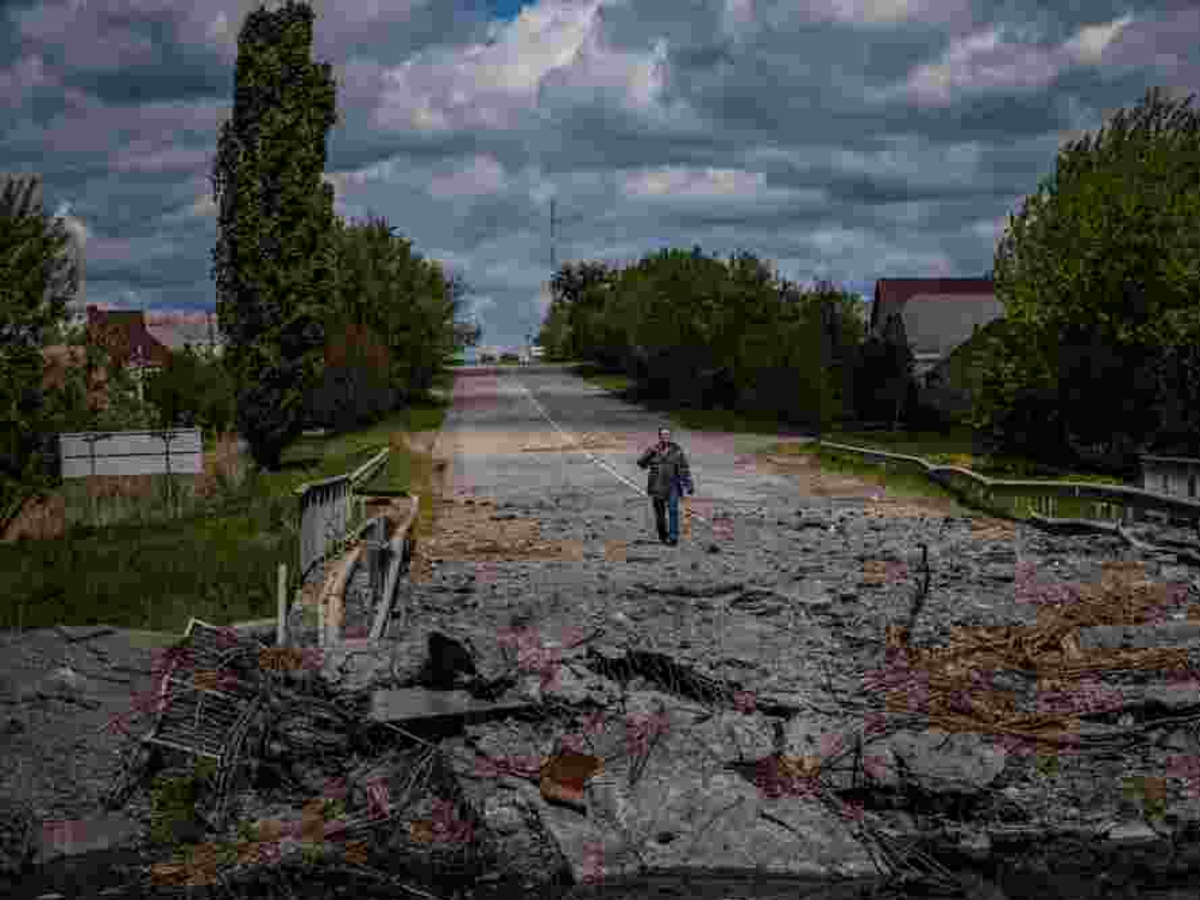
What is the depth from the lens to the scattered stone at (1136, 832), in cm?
875.0
